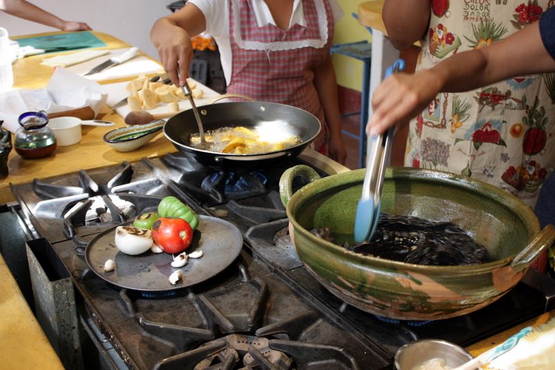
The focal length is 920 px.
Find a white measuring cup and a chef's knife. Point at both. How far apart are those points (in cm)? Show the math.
White measuring cup: at (71, 129), depth: about 244.7 cm
Chef's knife: at (114, 61), depth: about 312.5 cm
Gap across the image: about 27.2 cm
Depth gap = 312.5 - 244.7 = 67.8 cm
Distance = sqrt(gap across the image^2 + depth gap^2) = sqrt(27.2^2 + 67.8^2) = 73.1 cm
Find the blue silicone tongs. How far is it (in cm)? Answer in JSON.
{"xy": [374, 177], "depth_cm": 173.7}
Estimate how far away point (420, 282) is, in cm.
163.7
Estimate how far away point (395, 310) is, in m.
1.681
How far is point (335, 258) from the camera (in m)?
1.672
